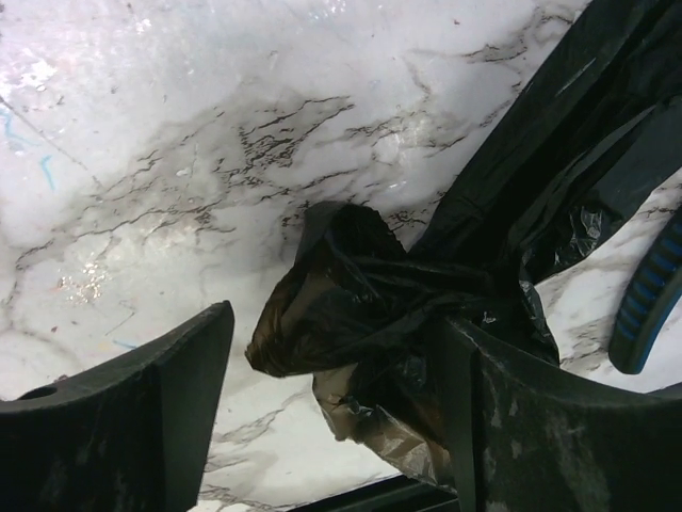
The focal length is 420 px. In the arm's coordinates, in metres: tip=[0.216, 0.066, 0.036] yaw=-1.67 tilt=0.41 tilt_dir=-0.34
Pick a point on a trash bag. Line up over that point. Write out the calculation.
Trash bag: pixel (588, 139)
Where the gripper would land: (327, 313)
Offset right in the picture ≈ 0.091 m
Offset up in the picture ≈ 0.056 m
Picture right, in the arm's axes = (cos(yaw), sin(yaw)) = (cos(-1.67), sin(-1.67)) = (-0.099, -0.995)
Picture up, in the arm's axes = (-sin(yaw), cos(yaw)) = (0.995, -0.099)
Move = offset right × picture right + offset up × picture up = 0.091 × (-0.099, -0.995) + 0.056 × (0.995, -0.099) = (0.047, -0.096) m
Goal = tip + move = (0.216, 0.066) + (0.047, -0.096) = (0.263, -0.030) m
Distance to move = √(0.047² + (-0.096)²) = 0.107 m
Lined up before the move (within 0.02 m)? 0.107 ≥ 0.02, so no
